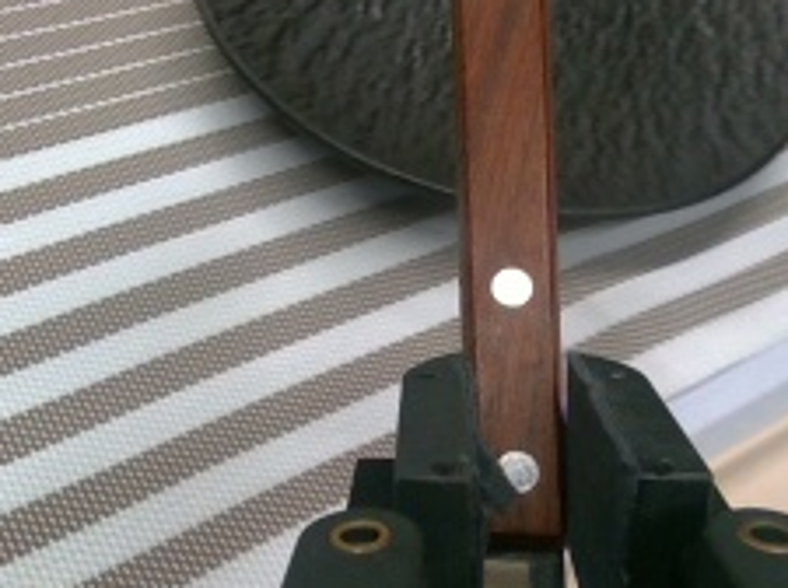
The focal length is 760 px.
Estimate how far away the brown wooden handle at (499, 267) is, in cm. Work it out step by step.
True span: about 1.2 cm
Endpoints: (465, 269), (556, 266)
Apparent span = sqrt((556 - 465)^2 + (269 - 266)^2) = 91 px
Distance from the camera = focal length * true span / apparent span = 760 * 1.2 / 91 = 10.0 cm
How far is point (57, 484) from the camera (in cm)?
17.2
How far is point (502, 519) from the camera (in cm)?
9.6
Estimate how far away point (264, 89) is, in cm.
20.8
